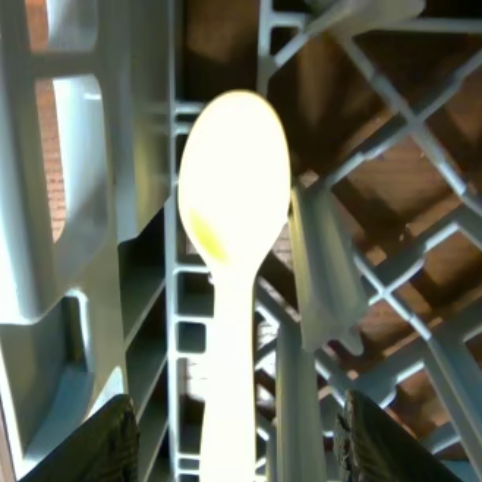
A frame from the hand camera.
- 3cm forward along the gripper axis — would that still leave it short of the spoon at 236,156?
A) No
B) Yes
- B)
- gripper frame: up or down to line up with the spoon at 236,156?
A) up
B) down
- A)
